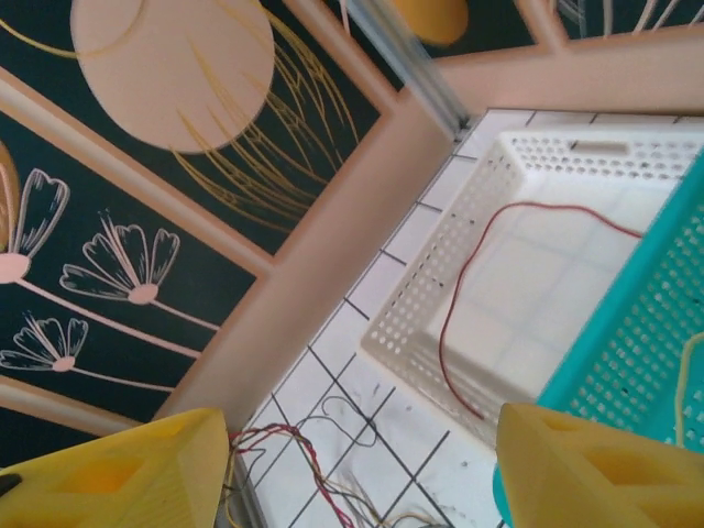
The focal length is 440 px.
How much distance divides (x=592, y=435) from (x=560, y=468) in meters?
0.012

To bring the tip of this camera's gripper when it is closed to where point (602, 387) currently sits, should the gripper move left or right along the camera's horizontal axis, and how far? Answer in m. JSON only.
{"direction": "right", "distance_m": 0.187}

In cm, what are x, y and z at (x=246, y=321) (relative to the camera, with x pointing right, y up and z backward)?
(-18.0, -9.1, -74.5)

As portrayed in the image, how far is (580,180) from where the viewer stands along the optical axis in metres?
0.516

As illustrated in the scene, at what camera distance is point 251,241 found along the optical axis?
2.317 ft

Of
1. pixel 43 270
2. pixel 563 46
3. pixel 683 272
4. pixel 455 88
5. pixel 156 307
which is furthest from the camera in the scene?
pixel 455 88

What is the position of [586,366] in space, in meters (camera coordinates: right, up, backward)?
(0.173, -0.072, -0.317)

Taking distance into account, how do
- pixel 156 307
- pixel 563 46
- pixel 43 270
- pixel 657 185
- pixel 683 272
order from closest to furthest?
1. pixel 683 272
2. pixel 657 185
3. pixel 563 46
4. pixel 43 270
5. pixel 156 307

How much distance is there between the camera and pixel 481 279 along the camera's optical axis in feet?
1.798

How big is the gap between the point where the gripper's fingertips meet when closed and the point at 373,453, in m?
0.470

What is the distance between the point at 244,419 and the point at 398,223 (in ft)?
1.438

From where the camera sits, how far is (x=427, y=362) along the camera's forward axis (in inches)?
21.18

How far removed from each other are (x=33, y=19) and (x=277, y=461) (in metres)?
0.638

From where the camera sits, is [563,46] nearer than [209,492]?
No

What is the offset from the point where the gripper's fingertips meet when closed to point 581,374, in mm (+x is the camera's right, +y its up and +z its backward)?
(166, -43, -224)

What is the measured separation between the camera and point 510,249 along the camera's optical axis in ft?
1.779

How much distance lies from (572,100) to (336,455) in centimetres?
56.4

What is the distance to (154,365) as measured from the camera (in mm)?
694

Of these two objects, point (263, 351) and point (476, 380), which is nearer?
point (476, 380)

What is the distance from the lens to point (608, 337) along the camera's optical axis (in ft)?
1.049

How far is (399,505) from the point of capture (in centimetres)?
46.5

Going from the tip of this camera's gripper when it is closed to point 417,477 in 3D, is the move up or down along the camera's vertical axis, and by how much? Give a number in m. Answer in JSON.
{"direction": "down", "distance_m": 0.192}

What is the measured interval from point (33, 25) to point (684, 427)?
30.10 inches

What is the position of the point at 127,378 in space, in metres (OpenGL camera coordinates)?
(-0.354, -0.174, -0.680)

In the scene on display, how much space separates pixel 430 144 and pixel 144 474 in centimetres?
80.4

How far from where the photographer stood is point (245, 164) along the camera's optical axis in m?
0.664

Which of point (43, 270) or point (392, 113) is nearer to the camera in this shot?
point (43, 270)
